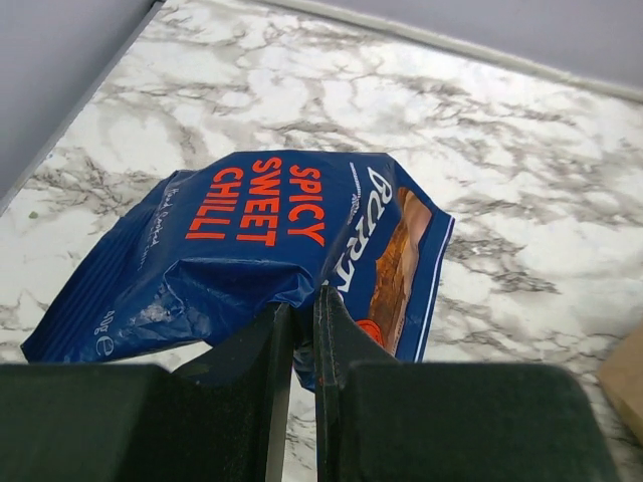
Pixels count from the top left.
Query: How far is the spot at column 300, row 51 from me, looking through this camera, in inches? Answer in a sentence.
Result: From the lens, the spot at column 300, row 51 is about 20.4 inches away.
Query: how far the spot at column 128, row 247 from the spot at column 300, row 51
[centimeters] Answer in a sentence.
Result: The distance from the spot at column 128, row 247 to the spot at column 300, row 51 is 45.3 centimeters.
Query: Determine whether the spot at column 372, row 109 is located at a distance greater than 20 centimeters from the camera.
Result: yep
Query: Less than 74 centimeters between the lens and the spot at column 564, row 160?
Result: yep
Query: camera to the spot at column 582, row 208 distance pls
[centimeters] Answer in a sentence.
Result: Measured from the camera, the spot at column 582, row 208 is 44.5 centimeters away.
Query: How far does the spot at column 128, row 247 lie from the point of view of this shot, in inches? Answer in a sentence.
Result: The camera sees the spot at column 128, row 247 at a depth of 5.8 inches.
